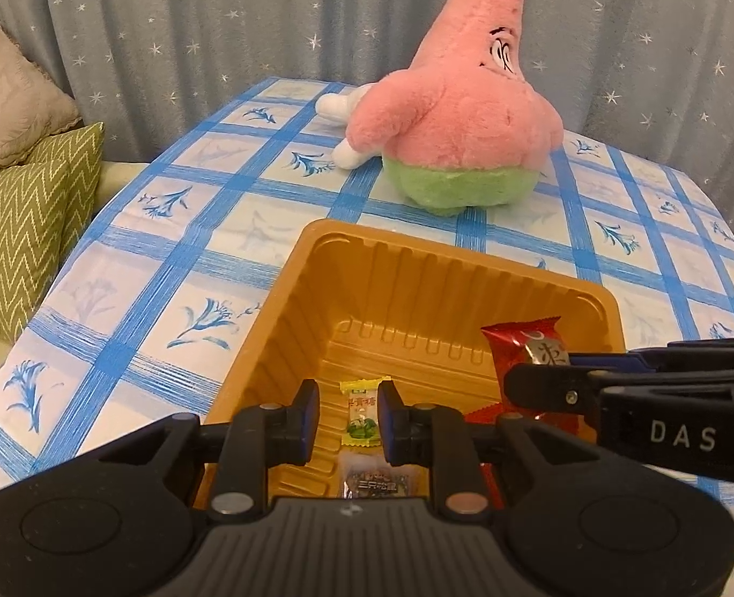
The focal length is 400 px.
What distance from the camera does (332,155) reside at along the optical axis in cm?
38.9

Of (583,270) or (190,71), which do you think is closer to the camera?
(583,270)

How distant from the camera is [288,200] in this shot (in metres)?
0.36

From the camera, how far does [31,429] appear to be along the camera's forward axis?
0.20 m

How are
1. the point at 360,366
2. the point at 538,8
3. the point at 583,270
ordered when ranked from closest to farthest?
1. the point at 360,366
2. the point at 583,270
3. the point at 538,8

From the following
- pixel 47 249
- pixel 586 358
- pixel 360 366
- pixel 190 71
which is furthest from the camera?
pixel 190 71

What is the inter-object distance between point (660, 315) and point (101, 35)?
1.10 meters

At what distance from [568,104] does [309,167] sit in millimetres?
416

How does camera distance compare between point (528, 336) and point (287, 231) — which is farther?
point (287, 231)

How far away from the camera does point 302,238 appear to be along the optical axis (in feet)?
0.79

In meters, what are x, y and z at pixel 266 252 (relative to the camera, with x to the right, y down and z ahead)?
(-0.082, -0.037, 0.319)

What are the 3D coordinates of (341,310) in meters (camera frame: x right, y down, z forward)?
(-0.017, 0.008, 0.274)

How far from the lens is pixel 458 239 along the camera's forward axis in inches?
13.49

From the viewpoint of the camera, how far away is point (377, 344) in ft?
0.89

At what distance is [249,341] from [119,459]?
123mm

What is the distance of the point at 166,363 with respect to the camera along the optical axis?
0.25 m

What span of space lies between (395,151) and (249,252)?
145 mm

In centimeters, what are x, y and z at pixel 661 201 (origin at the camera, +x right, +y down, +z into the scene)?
(41.3, -13.2, 43.6)

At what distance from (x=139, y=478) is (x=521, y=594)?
0.220ft

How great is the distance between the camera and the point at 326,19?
1.734 feet

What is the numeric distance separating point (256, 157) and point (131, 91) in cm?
63.0

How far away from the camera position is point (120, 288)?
0.28m

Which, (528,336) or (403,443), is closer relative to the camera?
(403,443)
